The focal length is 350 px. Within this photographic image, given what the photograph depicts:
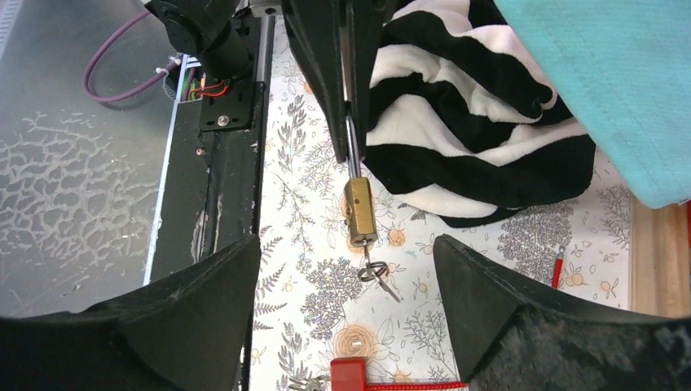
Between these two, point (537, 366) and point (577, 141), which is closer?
point (537, 366)

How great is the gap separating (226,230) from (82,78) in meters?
0.362

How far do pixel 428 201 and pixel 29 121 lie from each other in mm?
588

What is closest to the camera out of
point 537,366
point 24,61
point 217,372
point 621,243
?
point 537,366

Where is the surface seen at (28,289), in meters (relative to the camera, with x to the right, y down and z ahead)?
(-0.388, 0.109, 0.422)

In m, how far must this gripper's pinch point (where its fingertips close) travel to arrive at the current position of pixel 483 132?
0.219

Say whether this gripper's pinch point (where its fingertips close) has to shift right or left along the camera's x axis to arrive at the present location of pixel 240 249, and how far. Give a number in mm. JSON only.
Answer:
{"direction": "left", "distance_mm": 37}

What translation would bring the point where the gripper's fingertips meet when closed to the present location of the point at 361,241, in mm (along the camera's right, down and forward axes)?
(6, 0, 6)

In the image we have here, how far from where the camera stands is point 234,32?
1.431 ft

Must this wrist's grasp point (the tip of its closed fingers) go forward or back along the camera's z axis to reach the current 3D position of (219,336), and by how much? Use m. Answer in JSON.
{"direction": "back", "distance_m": 0.047}

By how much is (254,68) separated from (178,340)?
1.488 feet

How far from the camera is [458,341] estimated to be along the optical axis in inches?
4.61

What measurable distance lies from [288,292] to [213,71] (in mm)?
297

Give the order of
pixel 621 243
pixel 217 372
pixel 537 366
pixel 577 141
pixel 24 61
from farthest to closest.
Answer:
pixel 24 61, pixel 621 243, pixel 577 141, pixel 217 372, pixel 537 366

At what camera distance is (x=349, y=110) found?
0.174 m

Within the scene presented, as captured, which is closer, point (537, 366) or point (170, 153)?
point (537, 366)

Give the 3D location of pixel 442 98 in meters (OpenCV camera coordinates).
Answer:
(0.089, -0.096, 0.334)

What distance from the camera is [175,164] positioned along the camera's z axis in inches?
17.56

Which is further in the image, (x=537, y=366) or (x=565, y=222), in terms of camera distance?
(x=565, y=222)

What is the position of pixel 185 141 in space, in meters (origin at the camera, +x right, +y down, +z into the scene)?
(-0.212, -0.076, 0.456)

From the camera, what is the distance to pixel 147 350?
0.217 feet

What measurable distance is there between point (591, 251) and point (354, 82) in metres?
0.310

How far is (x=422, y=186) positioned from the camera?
1.127ft

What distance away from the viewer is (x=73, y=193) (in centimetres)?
45.9

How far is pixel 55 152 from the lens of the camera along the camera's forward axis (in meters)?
0.488

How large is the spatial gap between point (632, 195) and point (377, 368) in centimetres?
30.3

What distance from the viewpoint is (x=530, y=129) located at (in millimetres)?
310
